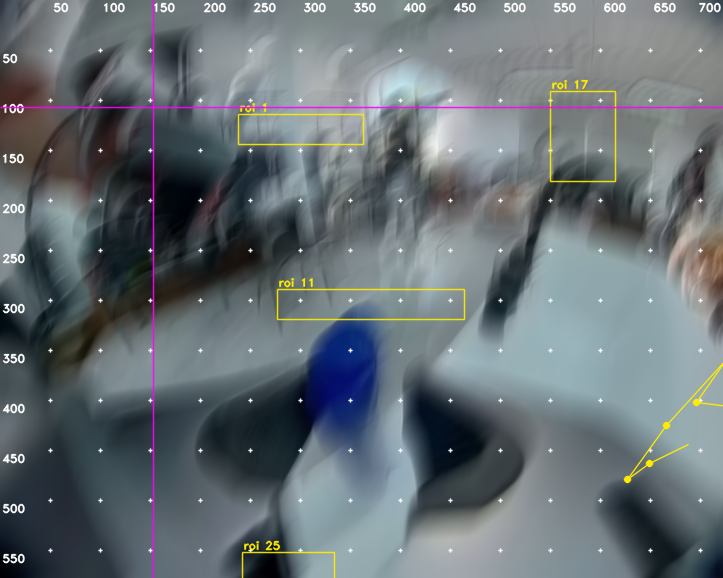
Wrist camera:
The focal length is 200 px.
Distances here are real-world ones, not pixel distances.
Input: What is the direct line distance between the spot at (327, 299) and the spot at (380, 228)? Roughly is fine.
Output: 1.8 metres.
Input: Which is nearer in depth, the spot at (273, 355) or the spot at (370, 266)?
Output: The spot at (273, 355).
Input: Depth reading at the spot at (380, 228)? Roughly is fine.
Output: 2.9 metres.
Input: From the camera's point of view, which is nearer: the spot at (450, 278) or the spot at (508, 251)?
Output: The spot at (508, 251).
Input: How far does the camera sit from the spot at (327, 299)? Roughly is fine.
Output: 1.5 metres.
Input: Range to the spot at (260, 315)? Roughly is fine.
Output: 1.4 metres.
